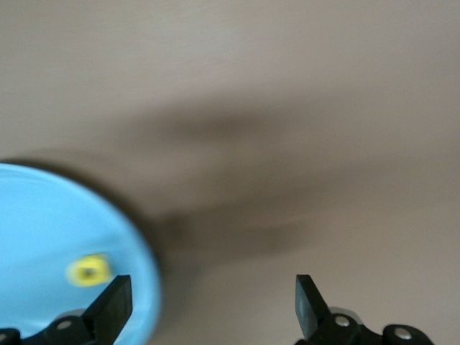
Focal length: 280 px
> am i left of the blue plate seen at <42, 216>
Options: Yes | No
No
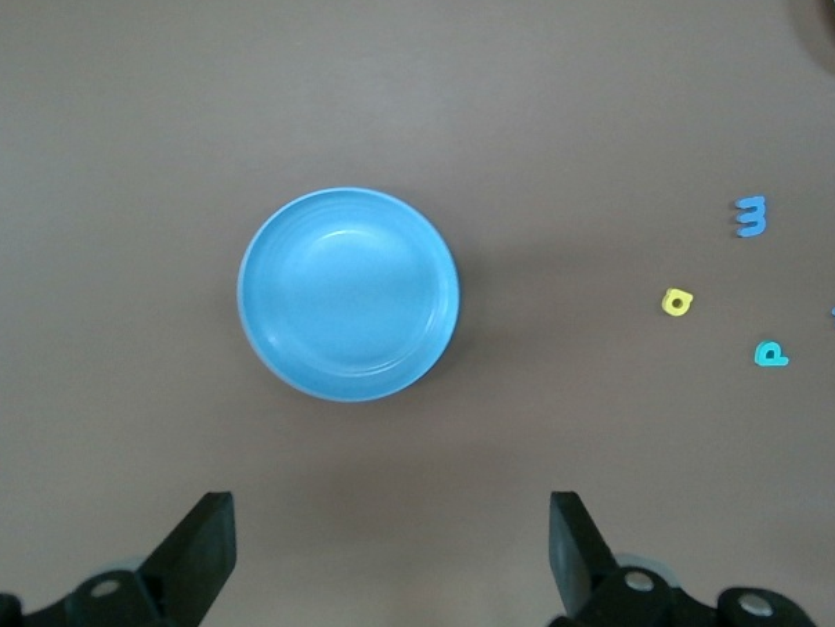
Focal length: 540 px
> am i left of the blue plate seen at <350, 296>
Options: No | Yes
No
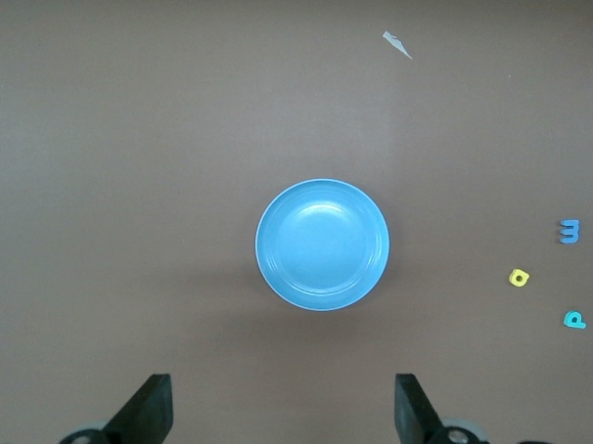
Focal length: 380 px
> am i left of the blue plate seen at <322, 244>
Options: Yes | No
Yes
